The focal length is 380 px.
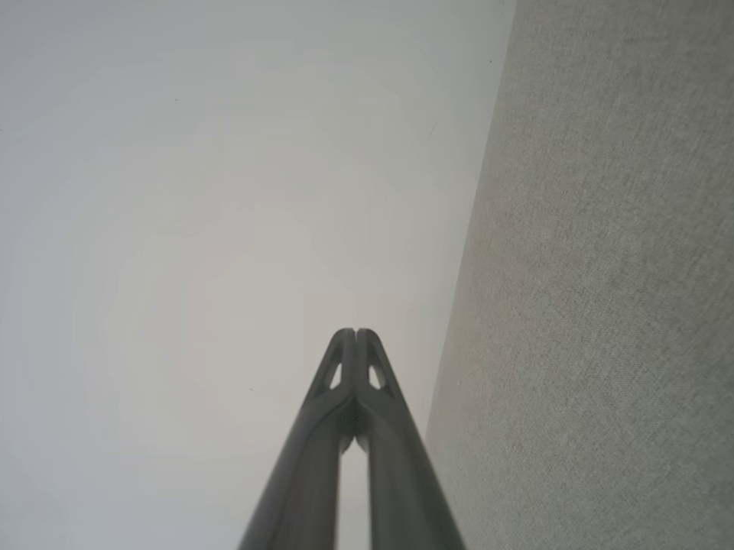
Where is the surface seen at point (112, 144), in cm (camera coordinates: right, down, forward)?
(-33.7, -17.3, 48.0)

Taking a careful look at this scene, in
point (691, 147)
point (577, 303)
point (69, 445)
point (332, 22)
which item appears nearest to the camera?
point (691, 147)

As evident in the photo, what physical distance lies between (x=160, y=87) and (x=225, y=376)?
1.491 ft

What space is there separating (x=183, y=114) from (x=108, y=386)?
49.8 centimetres

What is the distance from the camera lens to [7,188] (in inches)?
19.16

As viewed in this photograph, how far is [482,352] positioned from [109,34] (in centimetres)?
54.9

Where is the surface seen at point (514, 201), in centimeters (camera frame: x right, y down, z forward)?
(10.8, -5.4, 28.2)

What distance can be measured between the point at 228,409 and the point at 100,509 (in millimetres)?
451

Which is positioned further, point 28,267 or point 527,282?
point 28,267

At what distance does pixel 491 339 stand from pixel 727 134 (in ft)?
0.731

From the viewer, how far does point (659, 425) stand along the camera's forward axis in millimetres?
153

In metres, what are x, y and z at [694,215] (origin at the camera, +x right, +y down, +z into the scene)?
(0.118, -0.021, 0.137)

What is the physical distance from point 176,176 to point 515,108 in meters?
0.437

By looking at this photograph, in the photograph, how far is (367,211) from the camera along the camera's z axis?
54.7cm

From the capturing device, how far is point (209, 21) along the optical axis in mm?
442

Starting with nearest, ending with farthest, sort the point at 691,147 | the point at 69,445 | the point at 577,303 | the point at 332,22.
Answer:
1. the point at 691,147
2. the point at 577,303
3. the point at 332,22
4. the point at 69,445

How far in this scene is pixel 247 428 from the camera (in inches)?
27.54

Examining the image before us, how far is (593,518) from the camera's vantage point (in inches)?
7.52

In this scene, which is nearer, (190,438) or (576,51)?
(576,51)

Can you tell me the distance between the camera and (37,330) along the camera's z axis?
587mm

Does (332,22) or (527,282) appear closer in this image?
(527,282)

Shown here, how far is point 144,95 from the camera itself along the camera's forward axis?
0.461 meters

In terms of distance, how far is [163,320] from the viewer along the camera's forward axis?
1.981ft
